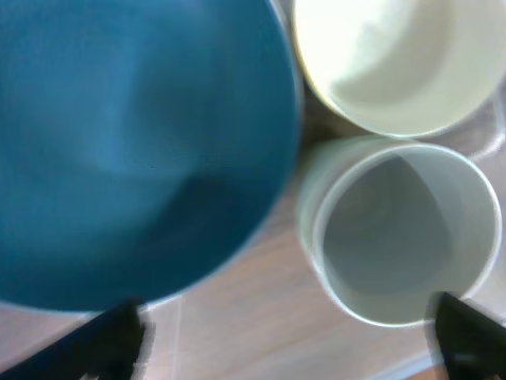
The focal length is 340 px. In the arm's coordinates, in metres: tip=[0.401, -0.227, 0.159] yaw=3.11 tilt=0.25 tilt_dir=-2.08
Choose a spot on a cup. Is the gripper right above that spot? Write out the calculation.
Cup: pixel (407, 59)
Going straight down, the gripper lands at: (271, 213)
Gap right in the image ≈ 0.089 m
Gap up in the image ≈ 0.086 m
Image right, in the arm's axes = (cos(yaw), sin(yaw)) = (cos(3.11), sin(3.11)) = (-1.000, 0.032)
Image up, in the arm's axes = (-sin(yaw), cos(yaw)) = (-0.032, -1.000)
Move = gap right · image right + gap up · image up = 0.089 · (-1.000, 0.032) + 0.086 · (-0.032, -1.000) = (-0.092, -0.083) m
Goal = tip + move = (0.401, -0.227) + (-0.092, -0.083) = (0.309, -0.310) m
Length of the move = √((-0.092)² + (-0.083)²) = 0.124 m
Lined up (within 0.02 m)? 0.124 ≥ 0.02, so no
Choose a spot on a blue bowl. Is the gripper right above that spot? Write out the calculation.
Blue bowl: pixel (128, 96)
Going straight down, the gripper lands at: (271, 213)
Gap right in the image ≈ -0.083 m
Gap up in the image ≈ 0.061 m
Image right, in the arm's axes = (cos(yaw), sin(yaw)) = (cos(3.11), sin(3.11)) = (-1.000, 0.032)
Image up, in the arm's axes = (-sin(yaw), cos(yaw)) = (-0.032, -1.000)
Move = gap right · image right + gap up · image up = -0.083 · (-1.000, 0.032) + 0.061 · (-0.032, -1.000) = (0.081, -0.064) m
Goal = tip + move = (0.401, -0.227) + (0.081, -0.064) = (0.482, -0.291) m
Length of the move = √(0.081² + (-0.064)²) = 0.103 m
Lined up (within 0.02 m)? 0.103 ≥ 0.02, so no
